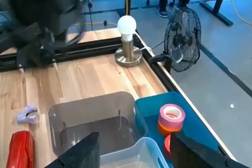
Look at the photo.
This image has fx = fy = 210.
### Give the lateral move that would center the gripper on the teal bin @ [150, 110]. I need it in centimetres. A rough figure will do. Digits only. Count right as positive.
+7

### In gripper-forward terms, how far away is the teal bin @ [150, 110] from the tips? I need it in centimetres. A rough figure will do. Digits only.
41

